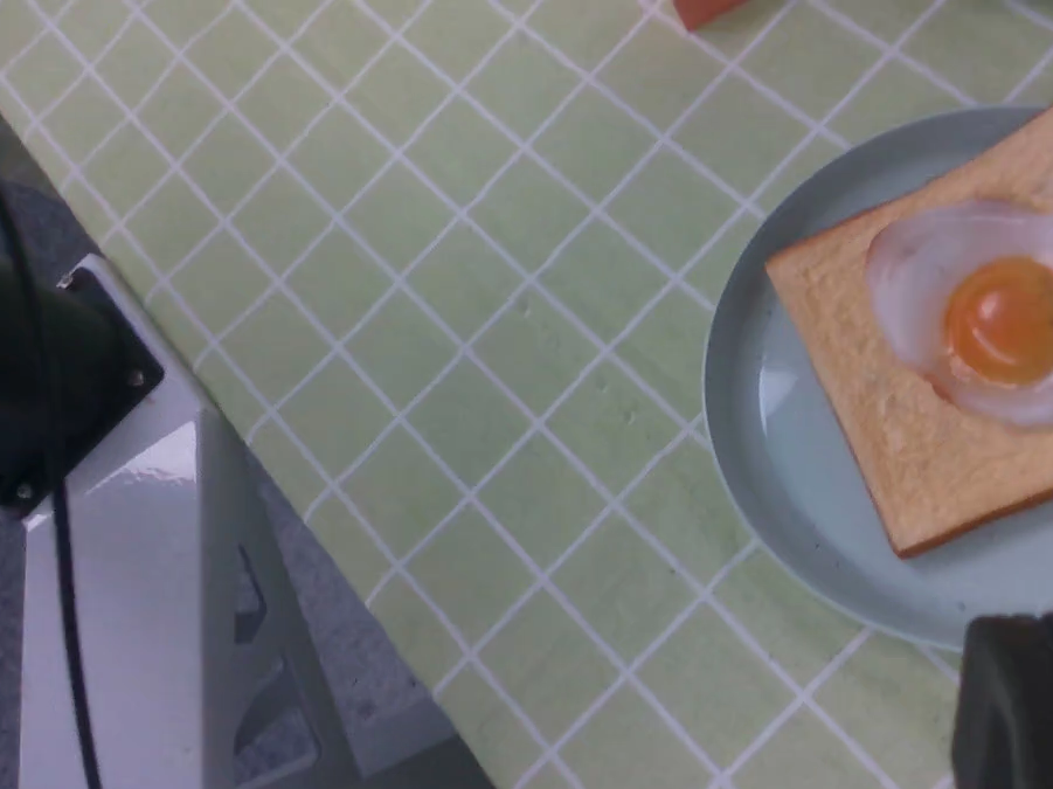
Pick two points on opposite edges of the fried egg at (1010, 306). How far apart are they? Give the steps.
Real size ≈ 6.5 cm
Opposite edges: (991, 415), (1027, 210)
Size in the image = √((1027 − 991)² + (415 − 210)²) = 208 px
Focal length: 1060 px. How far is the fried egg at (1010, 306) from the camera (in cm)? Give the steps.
Depth = focal length × real size / size in the image = 1060 × 6.5 / 208 = 33.1 cm
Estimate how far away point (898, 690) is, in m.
0.34
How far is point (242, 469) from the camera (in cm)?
48.1
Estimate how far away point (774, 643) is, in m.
0.36
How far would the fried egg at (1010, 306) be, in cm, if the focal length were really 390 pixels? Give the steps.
Depth = focal length × real size / size in the image = 390 × 6.5 / 208 = 12.2 cm
